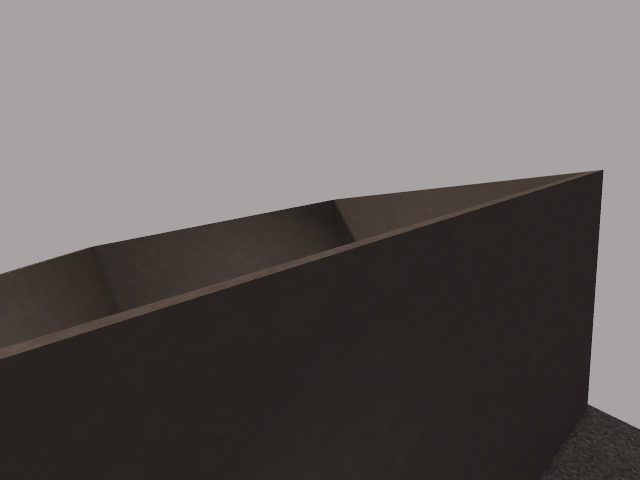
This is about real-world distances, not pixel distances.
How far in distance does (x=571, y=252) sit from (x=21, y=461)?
3122mm

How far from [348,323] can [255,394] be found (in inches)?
15.87

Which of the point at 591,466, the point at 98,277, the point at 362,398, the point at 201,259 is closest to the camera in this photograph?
the point at 362,398

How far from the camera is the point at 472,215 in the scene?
4.037 ft

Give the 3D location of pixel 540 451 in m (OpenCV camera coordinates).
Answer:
(1.945, 1.865, 2.042)

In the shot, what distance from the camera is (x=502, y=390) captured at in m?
1.590

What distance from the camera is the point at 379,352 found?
3.324 feet

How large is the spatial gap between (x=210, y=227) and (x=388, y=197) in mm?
3628

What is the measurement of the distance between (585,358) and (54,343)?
3.935 m

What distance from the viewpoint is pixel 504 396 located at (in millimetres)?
1613

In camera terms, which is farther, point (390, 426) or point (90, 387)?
point (390, 426)

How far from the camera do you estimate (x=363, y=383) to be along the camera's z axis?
987mm

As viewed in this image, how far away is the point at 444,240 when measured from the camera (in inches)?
45.02

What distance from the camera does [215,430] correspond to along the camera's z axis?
0.719m

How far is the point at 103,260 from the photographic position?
13.353 ft

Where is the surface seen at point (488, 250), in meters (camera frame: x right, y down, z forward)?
(0.972, 0.061, 1.336)

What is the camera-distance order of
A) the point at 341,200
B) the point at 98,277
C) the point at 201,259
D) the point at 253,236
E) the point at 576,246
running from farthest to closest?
the point at 341,200, the point at 253,236, the point at 201,259, the point at 98,277, the point at 576,246

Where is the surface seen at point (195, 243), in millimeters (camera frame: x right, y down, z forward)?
(-2529, 71, 4703)

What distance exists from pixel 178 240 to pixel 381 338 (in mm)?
4704

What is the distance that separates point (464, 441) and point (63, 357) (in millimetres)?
1979

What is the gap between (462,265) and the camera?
4.046ft

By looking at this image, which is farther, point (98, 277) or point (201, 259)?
point (201, 259)

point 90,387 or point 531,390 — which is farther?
point 531,390
